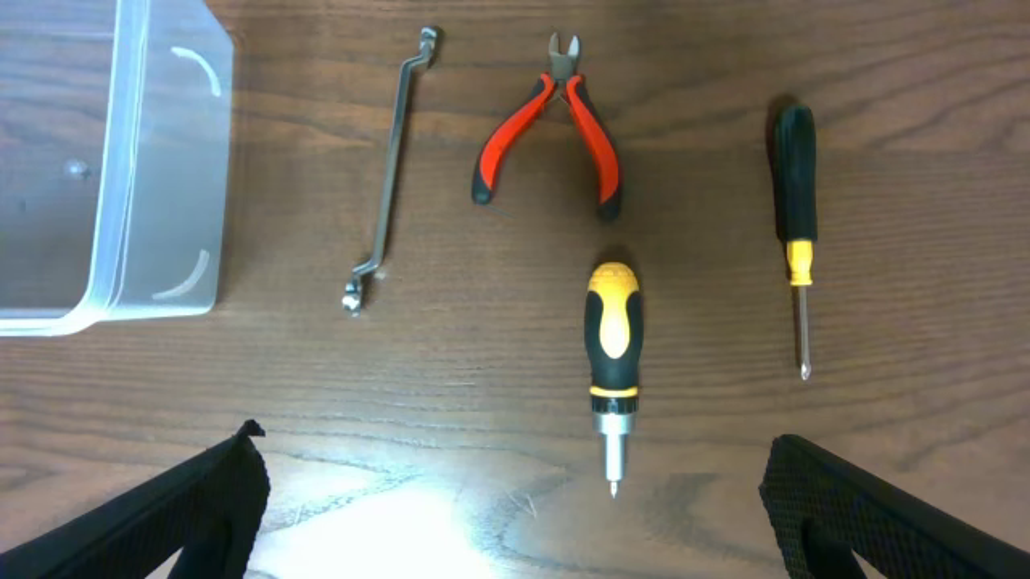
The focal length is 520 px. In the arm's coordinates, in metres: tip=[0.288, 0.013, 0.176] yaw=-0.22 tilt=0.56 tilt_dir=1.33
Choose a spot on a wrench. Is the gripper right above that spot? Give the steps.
Wrench: at (427, 41)
Going straight down, the gripper lands at: (507, 398)
Gap right in the image ≈ -0.046 m
Gap up in the image ≈ 0.201 m
Image right, in the arm's axes = (cos(yaw), sin(yaw)) = (cos(-0.22), sin(-0.22)) = (0.976, -0.218)
Image up, in the arm's axes = (-sin(yaw), cos(yaw)) = (0.218, 0.976)
Move = gap right × image right + gap up × image up = -0.046 × (0.976, -0.218) + 0.201 × (0.218, 0.976) = (-0.001, 0.206) m
Target = tip + move = (0.288, 0.013) + (-0.001, 0.206) = (0.287, 0.219) m
Distance to move = √((-0.001)² + 0.206²) = 0.206 m
Lined up (within 0.02 m)? 0.206 ≥ 0.02, so no
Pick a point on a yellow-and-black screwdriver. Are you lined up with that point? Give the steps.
Yellow-and-black screwdriver: at (613, 320)
Going straight down, the gripper lands at: (507, 398)
Gap right in the image ≈ 0.052 m
Gap up in the image ≈ 0.040 m
Image right, in the arm's axes = (cos(yaw), sin(yaw)) = (cos(-0.22), sin(-0.22)) = (0.976, -0.218)
Image up, in the arm's axes = (-sin(yaw), cos(yaw)) = (0.218, 0.976)
Move = gap right × image right + gap up × image up = 0.052 × (0.976, -0.218) + 0.040 × (0.218, 0.976) = (0.059, 0.028) m
Target = tip + move = (0.288, 0.013) + (0.059, 0.028) = (0.347, 0.041) m
Distance to move = √(0.059² + 0.028²) = 0.065 m
Lined up (within 0.02 m)? 0.065 ≥ 0.02, so no
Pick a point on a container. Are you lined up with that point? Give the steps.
Container: at (116, 66)
Going straight down, the gripper lands at: (507, 398)
Gap right in the image ≈ -0.148 m
Gap up in the image ≈ 0.131 m
Image right, in the arm's axes = (cos(yaw), sin(yaw)) = (cos(-0.22), sin(-0.22)) = (0.976, -0.218)
Image up, in the arm's axes = (-sin(yaw), cos(yaw)) = (0.218, 0.976)
Move = gap right × image right + gap up × image up = -0.148 × (0.976, -0.218) + 0.131 × (0.218, 0.976) = (-0.116, 0.160) m
Target = tip + move = (0.288, 0.013) + (-0.116, 0.160) = (0.172, 0.173) m
Distance to move = √((-0.116)² + 0.160²) = 0.198 m
Lined up (within 0.02 m)? 0.198 ≥ 0.02, so no
